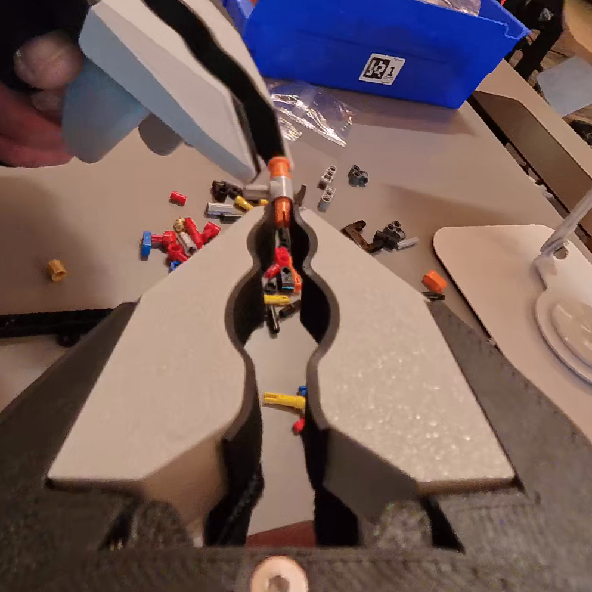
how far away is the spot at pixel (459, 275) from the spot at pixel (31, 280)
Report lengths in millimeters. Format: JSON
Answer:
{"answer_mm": 275}
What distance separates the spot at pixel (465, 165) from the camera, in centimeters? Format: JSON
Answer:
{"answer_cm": 46.7}
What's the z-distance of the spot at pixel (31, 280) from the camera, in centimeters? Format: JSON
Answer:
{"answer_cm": 23.2}
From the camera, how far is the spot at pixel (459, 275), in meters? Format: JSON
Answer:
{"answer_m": 0.350}
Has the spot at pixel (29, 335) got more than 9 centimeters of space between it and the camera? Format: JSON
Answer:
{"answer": true}
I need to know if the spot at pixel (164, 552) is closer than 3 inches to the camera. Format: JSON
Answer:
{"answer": true}
